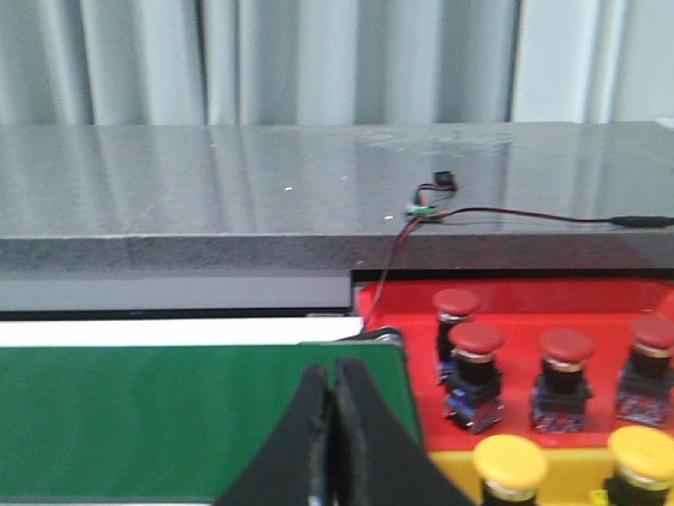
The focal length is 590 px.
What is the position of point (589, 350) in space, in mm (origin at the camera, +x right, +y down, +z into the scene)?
(172, 66, 410)

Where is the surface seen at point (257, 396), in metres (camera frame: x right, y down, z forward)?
(-0.051, 0.092, 0.380)

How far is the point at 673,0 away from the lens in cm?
111.8

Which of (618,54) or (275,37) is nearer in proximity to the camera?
(618,54)

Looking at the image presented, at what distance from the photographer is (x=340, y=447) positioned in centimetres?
8.7

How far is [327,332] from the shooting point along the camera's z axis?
59.4 centimetres

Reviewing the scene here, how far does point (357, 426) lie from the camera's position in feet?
0.286

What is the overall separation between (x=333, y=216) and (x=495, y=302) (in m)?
0.190

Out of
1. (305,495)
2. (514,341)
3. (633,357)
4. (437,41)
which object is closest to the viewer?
(305,495)

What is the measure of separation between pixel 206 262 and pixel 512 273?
31.1 cm

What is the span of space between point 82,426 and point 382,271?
13.02 inches

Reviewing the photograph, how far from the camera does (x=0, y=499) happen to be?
302 millimetres

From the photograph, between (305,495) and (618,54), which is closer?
(305,495)

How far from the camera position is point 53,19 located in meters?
1.178

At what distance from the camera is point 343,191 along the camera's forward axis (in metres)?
0.722

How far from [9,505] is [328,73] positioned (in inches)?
43.44

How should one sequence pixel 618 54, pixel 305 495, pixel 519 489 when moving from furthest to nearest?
pixel 618 54
pixel 519 489
pixel 305 495

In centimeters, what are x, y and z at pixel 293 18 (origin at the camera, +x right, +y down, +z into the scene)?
(-9.0, -48.9, 123.4)

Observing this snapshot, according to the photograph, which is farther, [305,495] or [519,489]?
[519,489]

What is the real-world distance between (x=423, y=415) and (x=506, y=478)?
0.542ft

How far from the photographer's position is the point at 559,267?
0.590 meters

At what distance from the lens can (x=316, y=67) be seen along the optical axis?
1.270 metres

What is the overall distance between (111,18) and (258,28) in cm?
29.9
